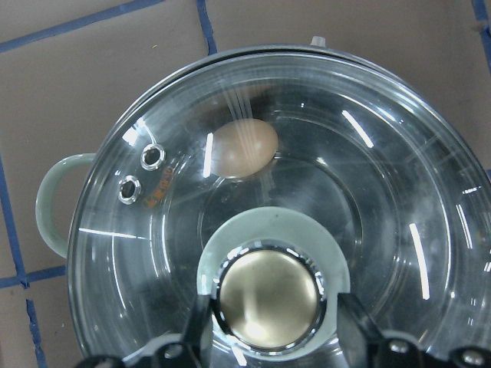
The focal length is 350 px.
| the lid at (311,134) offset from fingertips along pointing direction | 11 centimetres |
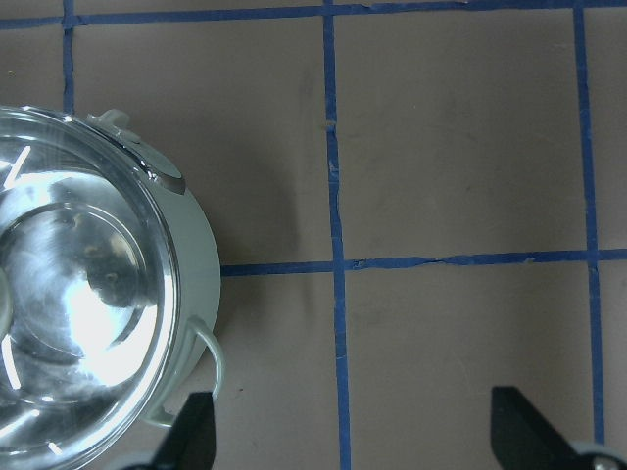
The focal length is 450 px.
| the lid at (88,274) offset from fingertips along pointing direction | 21 centimetres |
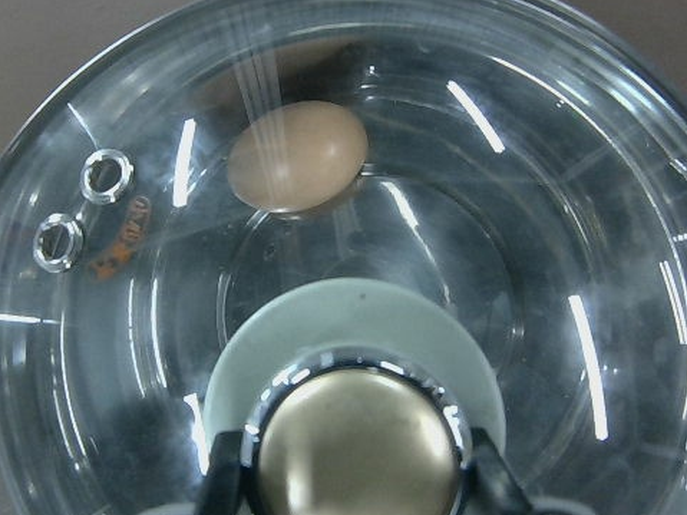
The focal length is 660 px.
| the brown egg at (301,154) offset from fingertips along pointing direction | 11 centimetres |
